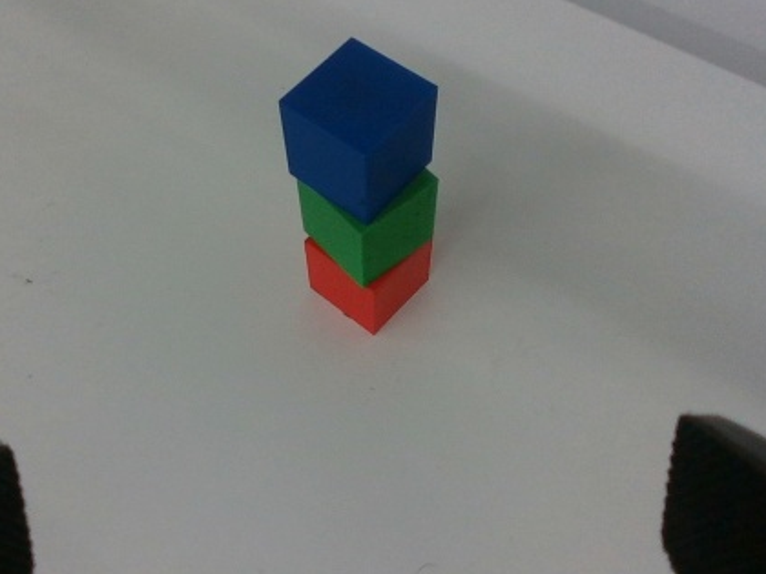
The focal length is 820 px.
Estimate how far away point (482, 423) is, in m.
0.436
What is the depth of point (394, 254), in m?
0.426
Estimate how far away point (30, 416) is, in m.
0.453
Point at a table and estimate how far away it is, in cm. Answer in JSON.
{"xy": [101, 183], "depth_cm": 52.7}
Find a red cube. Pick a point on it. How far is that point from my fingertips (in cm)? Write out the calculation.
Where the fingertips would meet: pixel (356, 518), depth ~ 11.9 cm
Red cube: pixel (363, 292), depth ~ 43.9 cm
Ahead = object depth - fingertip depth = 43.9 - 11.9 = 32.0 cm
Right of the fingertips ~ 2.4 cm
Down from the fingertips ~ -3.4 cm
Straight-line distance = sqrt(ahead**2 + right**2 + down**2) = sqrt(32.0**2 + 2.4**2 + (-3.4)**2) = 32.3 cm
